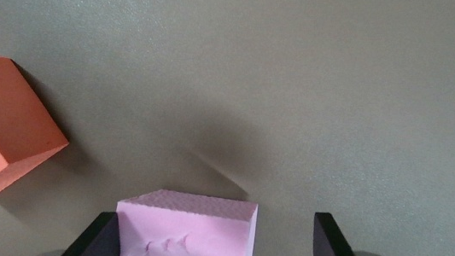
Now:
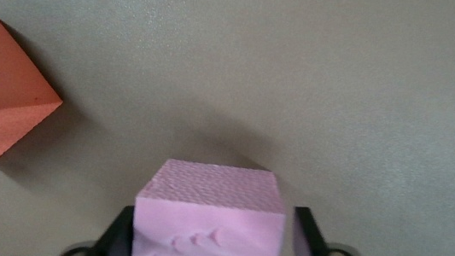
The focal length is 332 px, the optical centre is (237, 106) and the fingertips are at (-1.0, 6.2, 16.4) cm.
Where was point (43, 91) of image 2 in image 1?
[53, 134]
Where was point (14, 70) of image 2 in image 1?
[28, 115]
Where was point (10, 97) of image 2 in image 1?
[27, 145]
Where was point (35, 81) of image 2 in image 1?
[46, 125]
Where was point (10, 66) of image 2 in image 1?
[25, 111]
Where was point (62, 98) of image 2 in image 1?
[69, 139]
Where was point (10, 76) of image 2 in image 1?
[26, 122]
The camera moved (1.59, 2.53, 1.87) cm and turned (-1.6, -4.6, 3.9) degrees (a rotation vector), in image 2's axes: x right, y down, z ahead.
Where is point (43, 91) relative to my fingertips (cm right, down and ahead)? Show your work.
Match in image 1: (53, 134)
Lens distortion: small
Corrected for the turn = (53, 134) rotated by (1.6, 4.6, -3.9) degrees = (89, 135)
Shift in x = 89 - 43 = 46 px
Pixels from centre = 89 - 237 = -148 px
Depth = (focal length · move right - pixels from centre · move ahead) / shift = (332 · 1.59 - (-148) · 1.87) / 46 = (527.88 - (-276.76)) / 46 = 804.64 / 46 = 17.5 cm
Right of the camera ≈ -10.4 cm
Down from the camera ≈ -0.8 cm
From the fingertips = (right, down, depth) - fingertips = (-10.4, -0.8, 17.5) - (-1.0, 6.2, 16.4) = (-9.4, -7.0, 1.1) cm
Would closing now pinch that exact spot? no
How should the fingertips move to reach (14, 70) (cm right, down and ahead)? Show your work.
Match in image 1: (28, 115)
Lens distortion: small
Corrected for the turn = (28, 115) rotated by (1.6, 4.6, -3.9) degrees = (64, 118)
Shift in x = 64 - 14 = 50 px
Pixels from centre = 64 - 237 = -173 px
Depth = (focal length · move right - pixels from centre · move ahead) / shift = (332 · 1.59 - (-173) · 1.87) / 50 = (527.88 - (-323.51)) / 50 = 851.39 / 50 = 17.0 cm
Right of the camera ≈ -11.6 cm
Down from the camera ≈ -1.8 cm
From the fingertips = (right, down, depth) - fingertips = (-11.6, -1.8, 17.0) - (-1.0, 6.2, 16.4) = (-10.6, -8.0, 0.6) cm
Would closing now pinch that exact spot? no
